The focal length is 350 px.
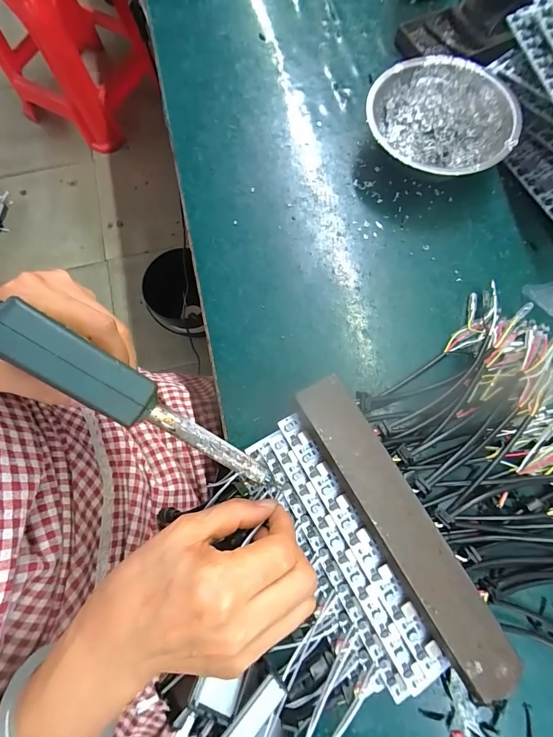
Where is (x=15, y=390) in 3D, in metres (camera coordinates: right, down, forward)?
(-0.155, 0.013, 0.204)

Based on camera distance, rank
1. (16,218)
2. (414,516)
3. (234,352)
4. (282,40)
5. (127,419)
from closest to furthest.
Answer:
(127,419)
(414,516)
(234,352)
(282,40)
(16,218)

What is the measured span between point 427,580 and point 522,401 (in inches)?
6.04

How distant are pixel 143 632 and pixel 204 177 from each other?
350 mm

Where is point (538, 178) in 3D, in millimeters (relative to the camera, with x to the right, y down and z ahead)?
(235, -170, 309)

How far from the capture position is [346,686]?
0.22 meters

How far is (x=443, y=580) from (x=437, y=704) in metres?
0.10

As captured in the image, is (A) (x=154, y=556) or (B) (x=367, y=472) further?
(B) (x=367, y=472)

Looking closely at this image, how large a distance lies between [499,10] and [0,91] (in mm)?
1576

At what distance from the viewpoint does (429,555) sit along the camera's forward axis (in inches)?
8.14

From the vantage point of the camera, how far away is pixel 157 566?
18.2 cm

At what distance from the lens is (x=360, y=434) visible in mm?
225

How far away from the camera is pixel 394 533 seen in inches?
8.21

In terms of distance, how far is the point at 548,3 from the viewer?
27.9 cm

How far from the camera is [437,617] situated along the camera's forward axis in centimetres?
19.8

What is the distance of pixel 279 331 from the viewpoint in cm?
29.3

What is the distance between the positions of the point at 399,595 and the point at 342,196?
32.2cm

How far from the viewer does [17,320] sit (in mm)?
157

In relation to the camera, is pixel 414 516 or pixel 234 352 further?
pixel 234 352

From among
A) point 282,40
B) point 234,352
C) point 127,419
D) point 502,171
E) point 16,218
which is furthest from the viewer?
point 16,218

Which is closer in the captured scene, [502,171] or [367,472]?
[367,472]

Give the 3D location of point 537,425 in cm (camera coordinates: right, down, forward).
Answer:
(19.9, 4.4, 26.4)

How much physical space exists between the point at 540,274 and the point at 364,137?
0.21m
